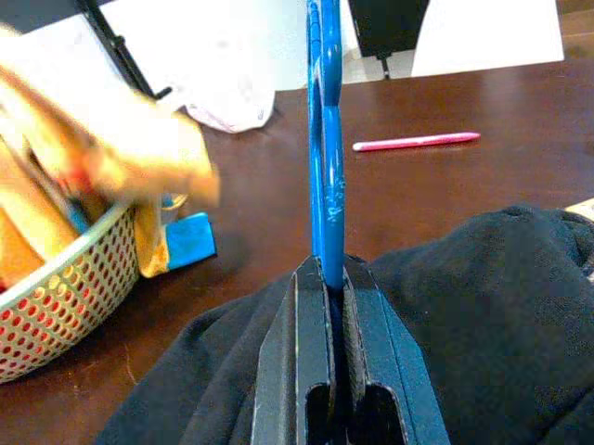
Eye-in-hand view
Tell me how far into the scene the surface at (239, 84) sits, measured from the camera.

59.2 centimeters

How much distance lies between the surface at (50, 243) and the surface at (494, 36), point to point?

91.1 centimeters

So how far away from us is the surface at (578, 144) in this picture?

34.1 centimeters

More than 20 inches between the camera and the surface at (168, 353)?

no

